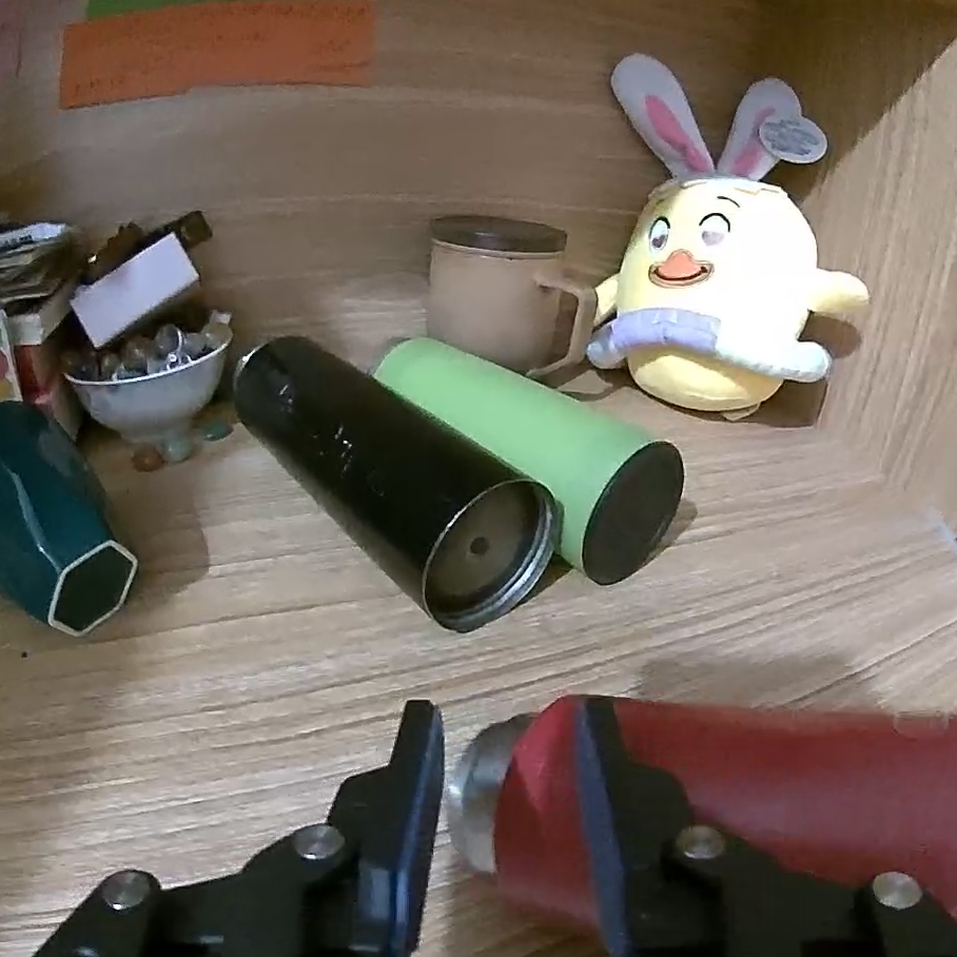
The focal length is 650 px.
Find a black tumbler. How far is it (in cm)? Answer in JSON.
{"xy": [468, 534], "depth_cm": 22.9}
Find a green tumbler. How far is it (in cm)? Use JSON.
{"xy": [614, 482], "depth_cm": 24.8}
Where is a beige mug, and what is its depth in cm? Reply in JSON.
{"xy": [497, 272], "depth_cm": 37.1}
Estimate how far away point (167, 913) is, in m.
0.068
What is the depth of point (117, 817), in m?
0.162
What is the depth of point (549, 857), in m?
0.117
